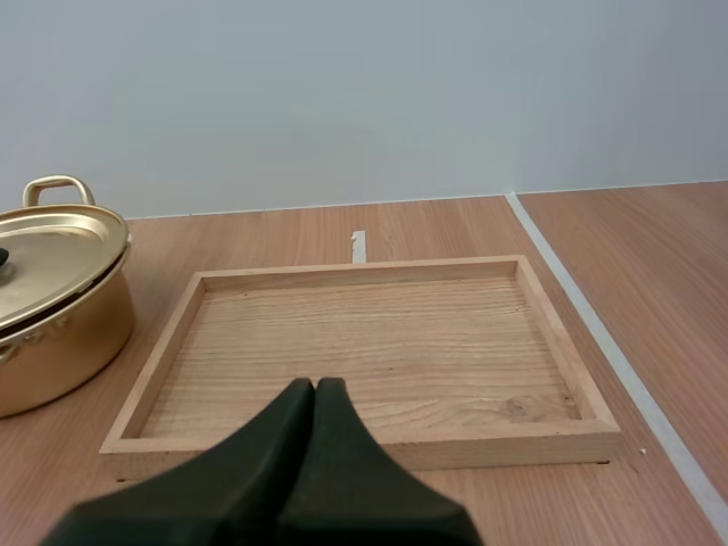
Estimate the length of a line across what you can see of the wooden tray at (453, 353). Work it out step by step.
Physical size ≈ 26.0 cm
Edge pixels: (138, 378), (579, 357)
Apparent size = √((579 − 138)² + (378 − 357)²) = 441 px
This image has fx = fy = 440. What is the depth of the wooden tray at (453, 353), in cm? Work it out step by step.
Distance from the camera = focal length × physical size / apparent size = 440 × 26.0 / 441 = 25.9 cm
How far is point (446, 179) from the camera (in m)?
0.466
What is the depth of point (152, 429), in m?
0.247
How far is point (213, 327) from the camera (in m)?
0.317
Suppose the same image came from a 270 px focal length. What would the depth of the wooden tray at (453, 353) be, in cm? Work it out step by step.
Distance from the camera = focal length × physical size / apparent size = 270 × 26.0 / 441 = 15.9 cm
